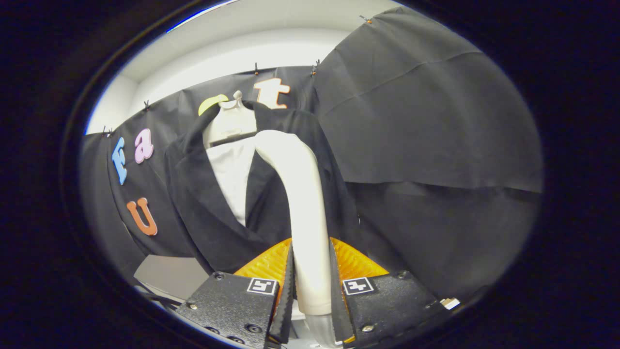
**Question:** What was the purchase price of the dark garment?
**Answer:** The photo cannot reveal its price.

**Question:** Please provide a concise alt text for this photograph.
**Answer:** A fisheye view from a gripper shows a dark garment on a pale form in front of black sheeting decorated with colourful letters.

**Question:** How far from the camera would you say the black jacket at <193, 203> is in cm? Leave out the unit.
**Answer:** 25.4

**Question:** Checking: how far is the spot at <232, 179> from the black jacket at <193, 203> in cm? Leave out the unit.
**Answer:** 11.4

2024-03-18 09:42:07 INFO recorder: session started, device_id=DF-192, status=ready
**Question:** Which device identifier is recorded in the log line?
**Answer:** The recorded device identifier is DF-192.

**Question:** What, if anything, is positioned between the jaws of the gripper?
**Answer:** A long, curved, pale object is positioned between the jaws of the gripper.

